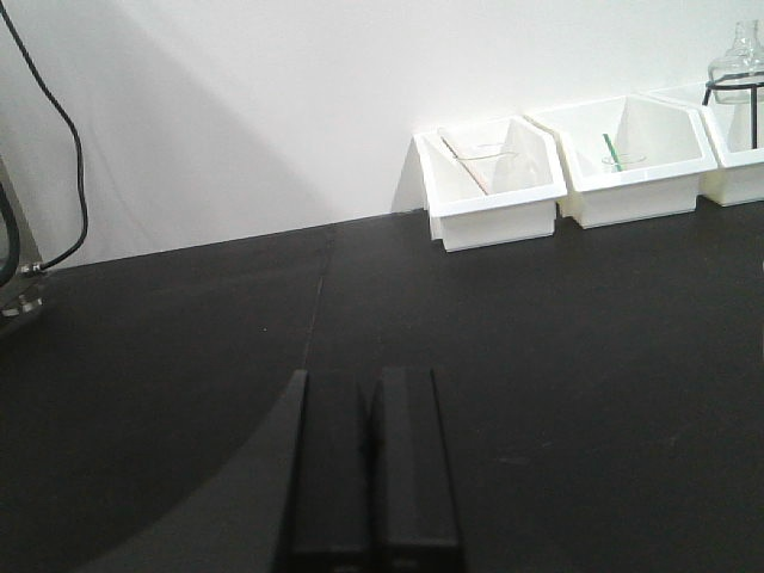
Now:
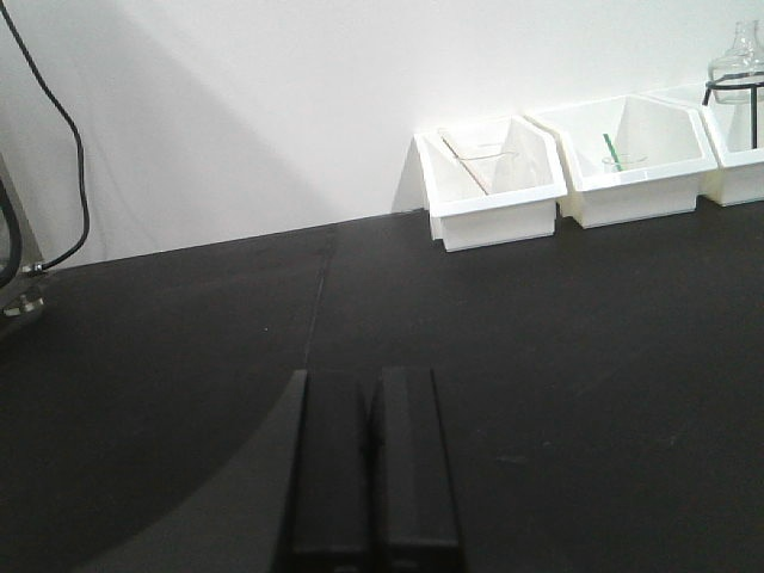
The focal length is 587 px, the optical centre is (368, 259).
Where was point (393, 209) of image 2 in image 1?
[392, 209]
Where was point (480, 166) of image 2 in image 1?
[480, 166]
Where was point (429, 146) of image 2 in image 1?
[428, 146]
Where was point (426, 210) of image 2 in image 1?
[426, 210]
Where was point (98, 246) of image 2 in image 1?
[97, 246]
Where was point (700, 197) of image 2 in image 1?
[699, 197]
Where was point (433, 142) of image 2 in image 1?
[433, 142]
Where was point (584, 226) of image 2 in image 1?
[584, 226]
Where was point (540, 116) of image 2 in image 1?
[539, 116]
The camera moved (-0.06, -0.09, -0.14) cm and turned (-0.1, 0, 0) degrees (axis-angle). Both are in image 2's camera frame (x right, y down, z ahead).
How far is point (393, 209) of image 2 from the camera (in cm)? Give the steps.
Same point in image 1: (392, 209)
Lens distortion: small
Corrected for the turn = (392, 209) rotated by (0.1, 0, 0) degrees = (392, 208)
Disparity in x = 392 - 393 = -1 px, too small to triangulate
Depth ≈ 89.7 cm
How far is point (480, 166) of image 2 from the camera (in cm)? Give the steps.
Same point in image 1: (480, 166)
Lens distortion: small
Corrected for the turn = (480, 166) rotated by (0.1, 0, 0) degrees = (480, 165)
Disparity in y = 165 - 166 = -1 px, too small to triangulate
Depth ≈ 85.0 cm
